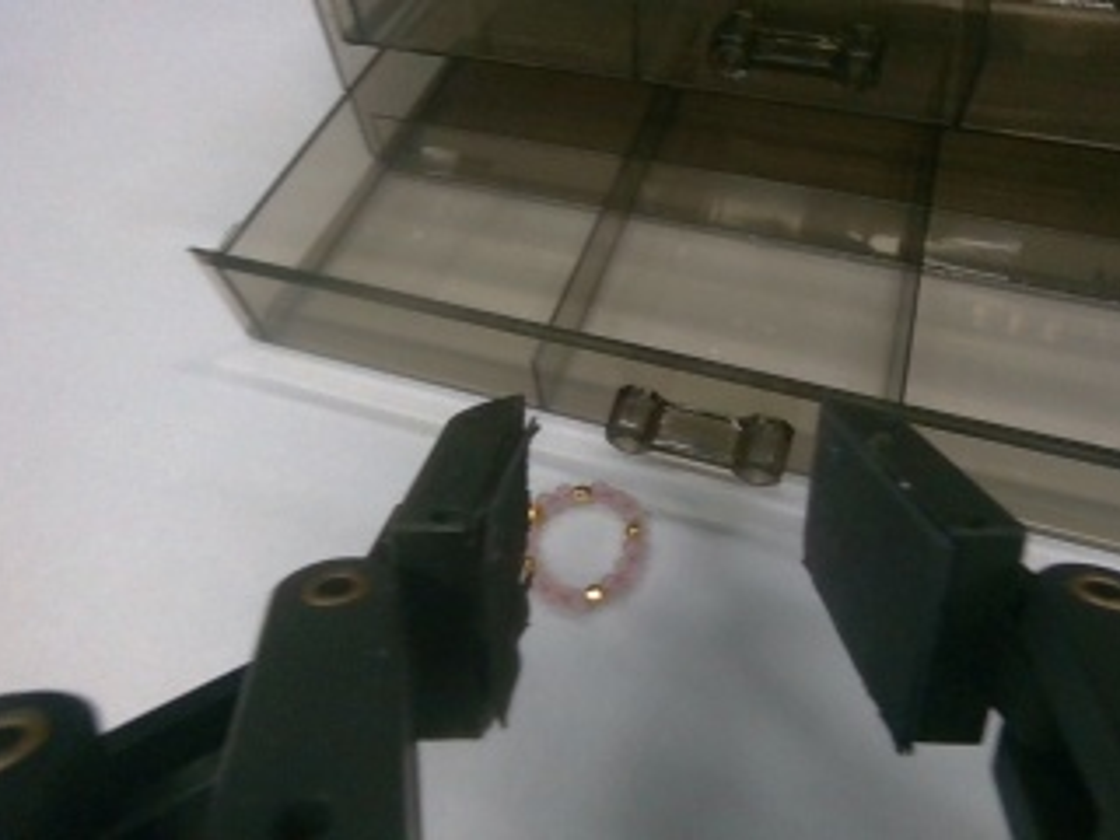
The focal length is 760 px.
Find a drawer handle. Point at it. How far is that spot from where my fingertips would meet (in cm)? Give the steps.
Where the fingertips would meet: pixel (653, 463), depth ≈ 11.2 cm
Drawer handle: pixel (740, 446), depth ≈ 14.5 cm
Forward = object depth − fingertip depth = 14.5 − 11.2 = 3.3 cm
Right of the fingertips ≈ 1.9 cm
Down from the fingertips ≈ -0.1 cm
Straight-line distance = √(forward² + right² + down²) = √(3.3² + 1.9² + (-0.1)²) = 3.8 cm
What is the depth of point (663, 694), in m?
0.136
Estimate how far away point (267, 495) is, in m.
0.164
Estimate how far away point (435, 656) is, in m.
0.075
